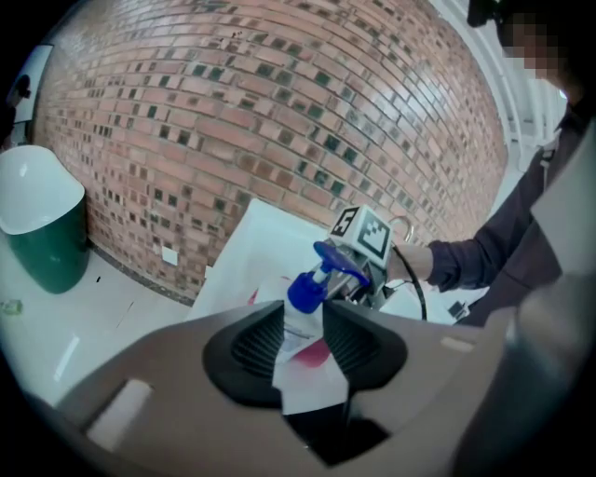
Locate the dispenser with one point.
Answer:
[301, 324]

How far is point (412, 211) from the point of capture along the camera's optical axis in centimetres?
58.9

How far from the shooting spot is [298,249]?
0.457m

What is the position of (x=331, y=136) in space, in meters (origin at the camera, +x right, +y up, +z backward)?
(0.110, 0.334, -0.409)

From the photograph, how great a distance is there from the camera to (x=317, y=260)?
463 mm

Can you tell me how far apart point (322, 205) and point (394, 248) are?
0.352 metres

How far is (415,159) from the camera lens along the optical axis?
464mm

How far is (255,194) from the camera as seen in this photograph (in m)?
0.477

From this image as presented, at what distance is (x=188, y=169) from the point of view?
39.5 cm

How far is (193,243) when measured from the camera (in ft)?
1.760

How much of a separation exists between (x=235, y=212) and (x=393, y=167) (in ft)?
2.148

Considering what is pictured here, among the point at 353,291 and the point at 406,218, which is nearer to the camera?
the point at 353,291

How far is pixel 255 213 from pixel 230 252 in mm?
208

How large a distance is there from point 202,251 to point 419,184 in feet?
3.455

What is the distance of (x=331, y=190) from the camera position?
0.504 metres

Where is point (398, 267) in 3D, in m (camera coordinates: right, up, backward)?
(0.173, -0.056, -0.213)

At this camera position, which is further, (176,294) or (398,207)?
(176,294)

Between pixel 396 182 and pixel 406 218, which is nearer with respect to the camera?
pixel 406 218
